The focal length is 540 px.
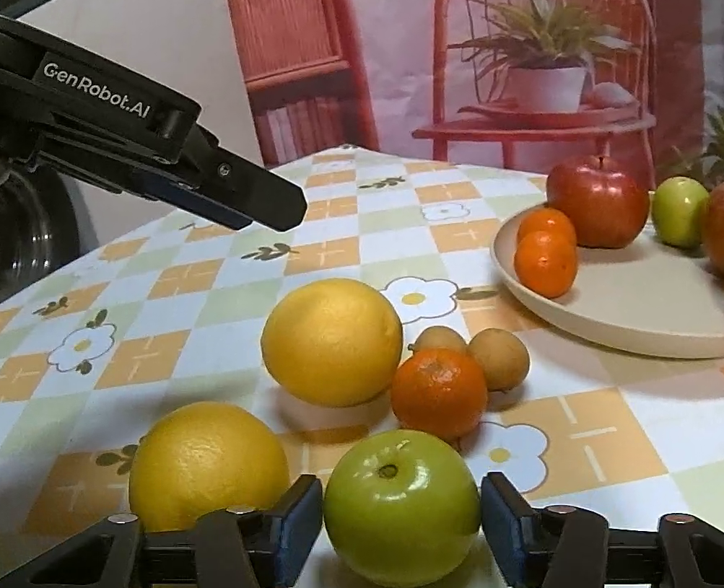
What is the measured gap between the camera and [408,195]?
1.623ft

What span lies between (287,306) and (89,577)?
0.532 ft

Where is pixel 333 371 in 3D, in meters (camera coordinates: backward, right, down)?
(-0.211, -0.011, 0.031)

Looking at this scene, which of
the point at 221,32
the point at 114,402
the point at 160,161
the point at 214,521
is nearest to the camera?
the point at 214,521

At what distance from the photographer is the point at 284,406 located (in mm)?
247

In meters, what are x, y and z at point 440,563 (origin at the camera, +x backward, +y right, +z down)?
(-0.123, 0.019, 0.067)

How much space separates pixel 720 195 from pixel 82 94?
30.4cm

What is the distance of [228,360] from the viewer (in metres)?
0.29

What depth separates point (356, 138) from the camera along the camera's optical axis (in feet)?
3.06

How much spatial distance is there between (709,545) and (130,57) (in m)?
1.40

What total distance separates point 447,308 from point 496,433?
10.8 cm

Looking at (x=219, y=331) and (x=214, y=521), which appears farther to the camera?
(x=219, y=331)

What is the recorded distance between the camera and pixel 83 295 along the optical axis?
0.43 meters

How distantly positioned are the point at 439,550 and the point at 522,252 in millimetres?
188

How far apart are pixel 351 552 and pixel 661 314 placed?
8.20 inches

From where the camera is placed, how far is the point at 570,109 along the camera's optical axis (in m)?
0.88

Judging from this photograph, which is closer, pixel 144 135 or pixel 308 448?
pixel 144 135

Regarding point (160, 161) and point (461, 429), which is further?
point (461, 429)

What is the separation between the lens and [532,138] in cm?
91.6

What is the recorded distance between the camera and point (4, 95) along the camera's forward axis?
12.0 centimetres

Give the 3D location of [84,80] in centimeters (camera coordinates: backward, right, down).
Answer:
(-12.7, -7.7, -6.1)

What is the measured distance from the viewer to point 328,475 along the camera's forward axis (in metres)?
0.20

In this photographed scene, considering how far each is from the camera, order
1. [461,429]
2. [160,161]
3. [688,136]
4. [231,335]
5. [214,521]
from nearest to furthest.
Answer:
[214,521] → [160,161] → [461,429] → [231,335] → [688,136]
